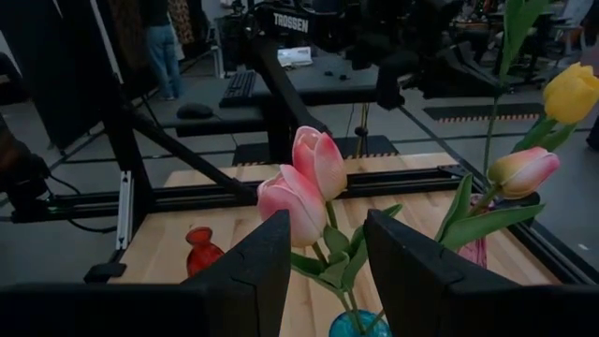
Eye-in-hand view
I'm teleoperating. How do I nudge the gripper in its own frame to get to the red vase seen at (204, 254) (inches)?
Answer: 6.0 in to the left; 8.3 in down; 10.5 in forward
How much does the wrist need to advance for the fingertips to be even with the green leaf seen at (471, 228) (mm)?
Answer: 109 mm
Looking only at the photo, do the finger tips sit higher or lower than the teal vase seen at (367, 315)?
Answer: higher
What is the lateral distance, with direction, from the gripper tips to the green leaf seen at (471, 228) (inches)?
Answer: 4.8 in to the right
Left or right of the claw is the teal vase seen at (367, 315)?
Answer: right
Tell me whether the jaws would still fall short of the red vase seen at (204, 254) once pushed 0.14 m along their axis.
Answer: yep
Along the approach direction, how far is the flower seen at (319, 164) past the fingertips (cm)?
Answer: 5.7 cm
